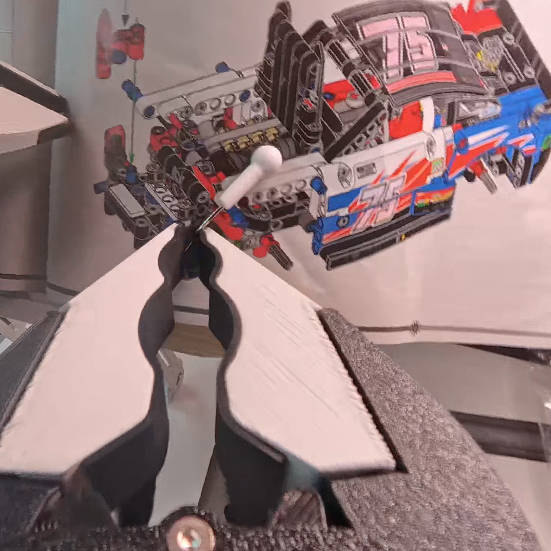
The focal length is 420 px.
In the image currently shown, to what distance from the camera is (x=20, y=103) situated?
12.2 centimetres

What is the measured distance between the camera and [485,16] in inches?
6.24

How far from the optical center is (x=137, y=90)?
138 mm

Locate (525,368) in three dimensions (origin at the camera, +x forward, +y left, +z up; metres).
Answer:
(0.389, -0.195, -0.076)

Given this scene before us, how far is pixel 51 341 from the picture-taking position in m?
0.079

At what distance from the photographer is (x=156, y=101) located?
0.457 feet

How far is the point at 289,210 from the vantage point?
15.2cm

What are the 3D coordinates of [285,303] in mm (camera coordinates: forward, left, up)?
(100, -1, -7)

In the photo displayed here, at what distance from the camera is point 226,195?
0.144m

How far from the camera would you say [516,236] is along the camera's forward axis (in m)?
0.180

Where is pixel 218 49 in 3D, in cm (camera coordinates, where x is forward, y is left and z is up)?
(13.8, 2.0, 7.5)

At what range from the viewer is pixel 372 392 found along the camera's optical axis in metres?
0.081

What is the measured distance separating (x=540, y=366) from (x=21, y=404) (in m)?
0.413

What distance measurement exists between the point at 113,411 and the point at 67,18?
142mm
